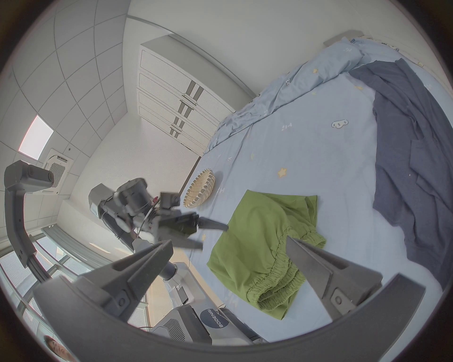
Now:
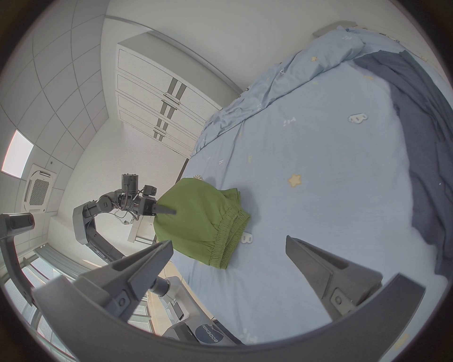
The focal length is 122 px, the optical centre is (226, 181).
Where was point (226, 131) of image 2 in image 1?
[237, 132]
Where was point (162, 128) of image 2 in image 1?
[178, 125]
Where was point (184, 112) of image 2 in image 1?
[200, 113]
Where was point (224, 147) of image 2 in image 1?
[233, 146]
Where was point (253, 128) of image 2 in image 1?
[258, 131]
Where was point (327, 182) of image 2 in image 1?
[305, 173]
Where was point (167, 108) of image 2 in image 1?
[185, 108]
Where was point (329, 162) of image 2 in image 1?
[309, 158]
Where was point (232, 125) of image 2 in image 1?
[242, 128]
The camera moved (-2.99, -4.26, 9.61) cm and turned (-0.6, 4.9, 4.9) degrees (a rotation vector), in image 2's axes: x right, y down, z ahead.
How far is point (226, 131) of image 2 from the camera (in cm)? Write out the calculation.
Same point in image 1: (237, 132)
Lens distortion: small
Corrected for the turn = (237, 132) rotated by (0.6, -4.9, -4.9) degrees = (222, 130)
Disparity in x = 222 − 226 = -4 px, too small to triangulate
Estimated depth ≈ 83.8 cm
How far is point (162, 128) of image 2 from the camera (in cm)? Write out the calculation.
Same point in image 1: (178, 125)
Lens distortion: too large to triangulate
Estimated depth ≈ 183.4 cm
